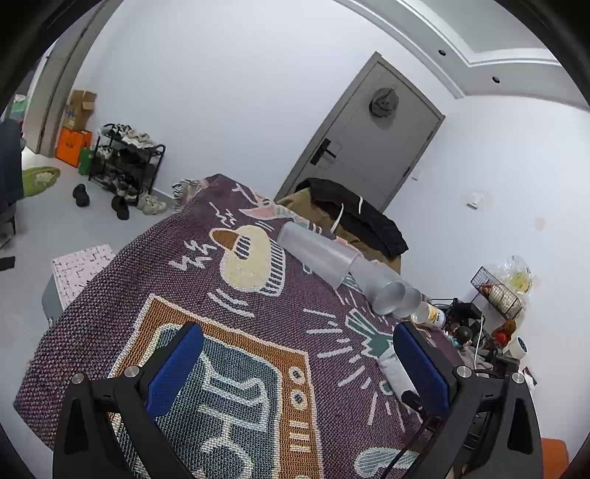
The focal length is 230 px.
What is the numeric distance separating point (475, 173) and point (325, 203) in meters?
1.170

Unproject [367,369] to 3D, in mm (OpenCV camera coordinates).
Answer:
(101, 162, 286)

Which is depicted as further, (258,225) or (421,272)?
(421,272)

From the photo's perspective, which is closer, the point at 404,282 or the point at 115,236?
the point at 404,282

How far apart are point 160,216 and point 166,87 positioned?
3.602 ft

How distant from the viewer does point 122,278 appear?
0.163m

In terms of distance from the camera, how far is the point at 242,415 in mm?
148

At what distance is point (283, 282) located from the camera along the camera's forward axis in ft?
1.178

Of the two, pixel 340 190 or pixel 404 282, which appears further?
pixel 340 190

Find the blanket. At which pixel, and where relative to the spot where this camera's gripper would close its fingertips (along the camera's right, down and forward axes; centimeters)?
(258,332), offset (-4.2, 5.0, 11.0)

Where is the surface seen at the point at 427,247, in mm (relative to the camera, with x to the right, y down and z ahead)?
(860, -60, 1324)

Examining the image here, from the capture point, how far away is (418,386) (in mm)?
77

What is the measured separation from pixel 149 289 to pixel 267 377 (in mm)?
146

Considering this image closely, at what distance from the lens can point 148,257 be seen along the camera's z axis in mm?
203

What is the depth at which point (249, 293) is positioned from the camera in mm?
288

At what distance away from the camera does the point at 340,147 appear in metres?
1.650

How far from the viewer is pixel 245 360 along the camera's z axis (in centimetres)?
19.9

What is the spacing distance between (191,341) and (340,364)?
22.6cm
